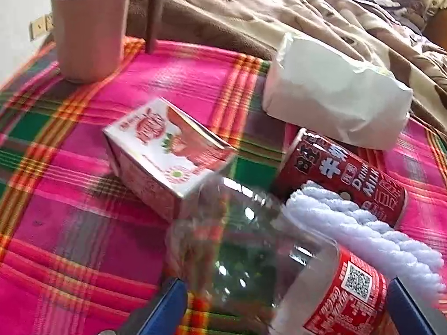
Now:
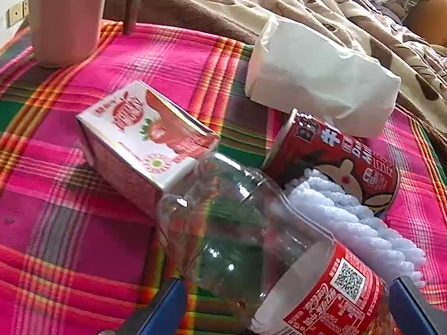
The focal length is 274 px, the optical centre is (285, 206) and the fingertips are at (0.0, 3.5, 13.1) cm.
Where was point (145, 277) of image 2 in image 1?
[164, 278]
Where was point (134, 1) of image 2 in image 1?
[155, 21]
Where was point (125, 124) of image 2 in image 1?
[148, 138]
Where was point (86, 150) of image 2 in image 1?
[111, 161]
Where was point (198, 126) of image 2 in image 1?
[216, 140]
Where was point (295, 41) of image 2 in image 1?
[309, 57]
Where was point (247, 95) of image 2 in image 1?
[264, 110]
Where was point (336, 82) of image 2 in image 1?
[350, 97]
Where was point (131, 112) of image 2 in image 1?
[153, 127]
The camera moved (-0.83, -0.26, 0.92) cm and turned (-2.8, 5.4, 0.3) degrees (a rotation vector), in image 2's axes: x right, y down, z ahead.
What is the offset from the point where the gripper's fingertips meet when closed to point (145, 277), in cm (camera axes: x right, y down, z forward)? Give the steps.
Match in image 1: (164, 278)
Lens distortion: too large to triangulate
Depth ~ 12.4 cm
Right of the camera ~ -7.2 cm
Down from the camera ~ 3.7 cm
Offset = (right, down, depth) - fingertips = (-7.2, 3.7, 12.4) - (0.0, 3.5, 13.1) = (-7.2, 0.2, -0.7) cm
Would closing now pinch that exact spot? no
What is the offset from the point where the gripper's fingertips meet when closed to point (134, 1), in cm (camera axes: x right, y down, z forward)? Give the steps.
Match in image 1: (155, 21)
Lens distortion: too large to triangulate
Depth ~ 15.2 cm
Right of the camera ~ -12.5 cm
Down from the camera ~ -17.0 cm
Offset = (right, down, depth) - fingertips = (-12.5, -17.0, 15.2) - (0.0, 3.5, 13.1) = (-12.5, -20.5, 2.1) cm
Would closing now pinch that exact spot? no
